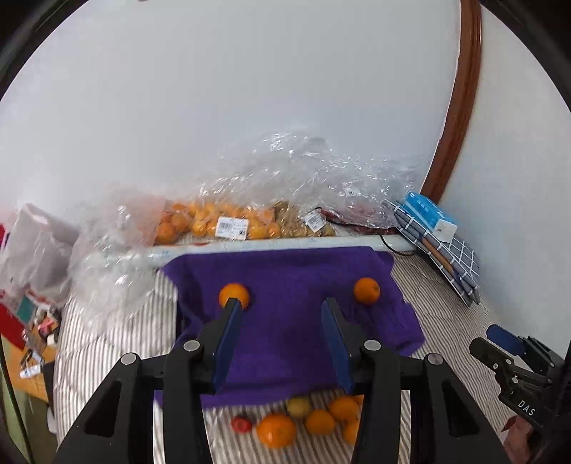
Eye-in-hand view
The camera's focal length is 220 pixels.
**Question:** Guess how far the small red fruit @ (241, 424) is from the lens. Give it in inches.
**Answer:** 6.7 inches.

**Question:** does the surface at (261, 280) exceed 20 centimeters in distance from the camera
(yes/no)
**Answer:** Yes.

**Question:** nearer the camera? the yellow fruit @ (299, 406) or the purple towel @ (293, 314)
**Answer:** The yellow fruit.

